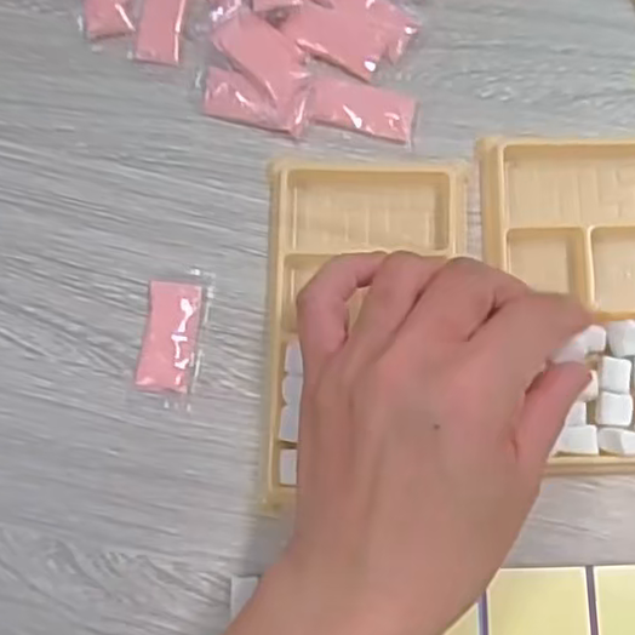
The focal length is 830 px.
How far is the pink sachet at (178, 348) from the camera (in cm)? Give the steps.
Edge pixels: (190, 270), (167, 408)
Real size ≈ 5.5 cm
Size in pixels = √((190 - 167)² + (408 - 270)²) = 140 px
Depth = focal length · real size / size in pixels = 830 · 5.5 / 140 = 32.6 cm
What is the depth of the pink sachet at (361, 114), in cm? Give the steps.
Edge pixels: (309, 95), (413, 121)
Real size ≈ 4.4 cm
Size in pixels = √((413 - 309)² + (121 - 95)²) = 107 px
Depth = focal length · real size / size in pixels = 830 · 4.4 / 107 = 34.1 cm
